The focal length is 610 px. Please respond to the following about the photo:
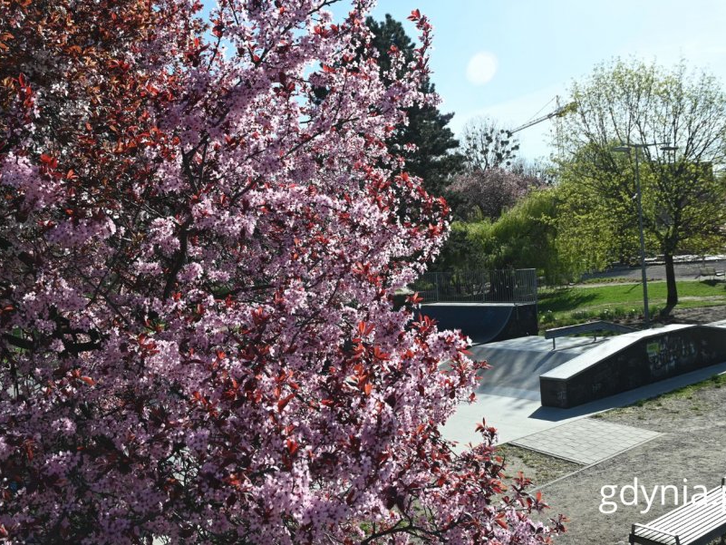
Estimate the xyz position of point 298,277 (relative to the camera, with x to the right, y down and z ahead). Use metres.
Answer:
(-0.54, 0.04, 5.08)

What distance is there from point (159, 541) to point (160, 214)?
418 cm

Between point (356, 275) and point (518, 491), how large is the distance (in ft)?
7.01

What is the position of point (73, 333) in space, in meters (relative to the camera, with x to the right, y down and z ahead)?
(-2.29, 0.48, 4.82)

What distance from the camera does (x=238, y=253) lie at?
5.69m

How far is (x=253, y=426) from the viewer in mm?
3479

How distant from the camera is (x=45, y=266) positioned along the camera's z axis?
3.94 metres

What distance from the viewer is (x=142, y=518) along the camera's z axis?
141 inches

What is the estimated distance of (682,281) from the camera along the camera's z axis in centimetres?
3666

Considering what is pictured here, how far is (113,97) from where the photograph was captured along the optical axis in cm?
505

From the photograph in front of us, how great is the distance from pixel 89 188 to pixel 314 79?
102 inches

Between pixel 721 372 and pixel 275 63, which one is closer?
pixel 275 63

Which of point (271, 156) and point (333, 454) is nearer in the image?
point (333, 454)

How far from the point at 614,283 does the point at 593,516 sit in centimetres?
3705

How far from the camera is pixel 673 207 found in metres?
25.9

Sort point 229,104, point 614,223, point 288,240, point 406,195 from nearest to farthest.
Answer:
point 229,104, point 288,240, point 406,195, point 614,223

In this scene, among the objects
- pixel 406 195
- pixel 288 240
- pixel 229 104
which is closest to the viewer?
pixel 229 104

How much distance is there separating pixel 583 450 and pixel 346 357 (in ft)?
22.0

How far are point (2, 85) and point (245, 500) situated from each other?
3.19 metres

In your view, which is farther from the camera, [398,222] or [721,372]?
[721,372]

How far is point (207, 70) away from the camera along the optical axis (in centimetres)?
468

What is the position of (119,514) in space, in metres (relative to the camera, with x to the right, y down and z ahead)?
(-1.42, 1.41, 3.56)

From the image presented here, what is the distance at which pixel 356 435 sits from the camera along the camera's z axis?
3.58 meters
